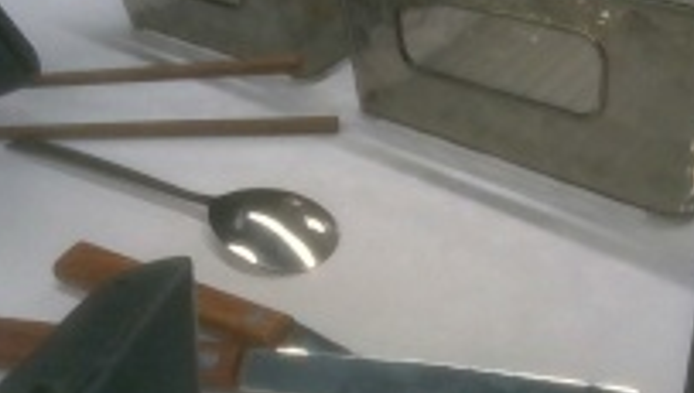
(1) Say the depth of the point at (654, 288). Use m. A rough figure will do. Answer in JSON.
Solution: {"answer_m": 0.23}
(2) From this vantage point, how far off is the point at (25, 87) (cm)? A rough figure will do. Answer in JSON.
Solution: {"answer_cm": 36}
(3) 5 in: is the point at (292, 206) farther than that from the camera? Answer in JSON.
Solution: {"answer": true}
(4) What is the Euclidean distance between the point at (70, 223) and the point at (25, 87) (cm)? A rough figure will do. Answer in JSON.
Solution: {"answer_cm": 10}
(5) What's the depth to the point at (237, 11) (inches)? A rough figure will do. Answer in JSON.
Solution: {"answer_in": 14}
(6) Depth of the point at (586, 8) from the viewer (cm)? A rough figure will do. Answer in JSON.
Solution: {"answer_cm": 22}
